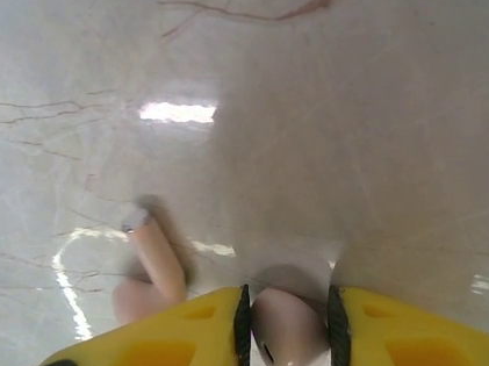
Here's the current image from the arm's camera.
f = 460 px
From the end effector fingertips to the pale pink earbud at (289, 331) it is 0.7 cm.
